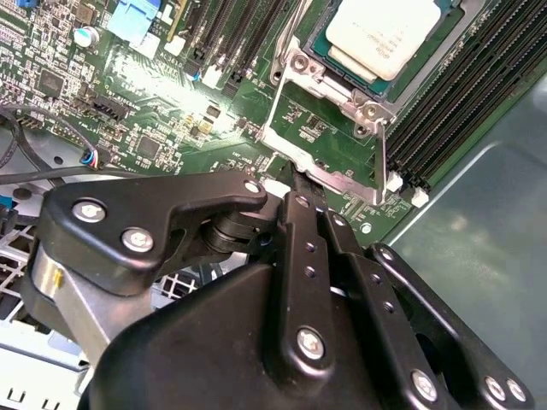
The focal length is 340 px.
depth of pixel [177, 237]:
9.6cm
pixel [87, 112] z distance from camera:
18.8cm
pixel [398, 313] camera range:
8.4cm
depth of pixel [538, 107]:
17.4cm
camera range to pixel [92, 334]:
6.4cm
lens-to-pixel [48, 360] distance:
17.6cm
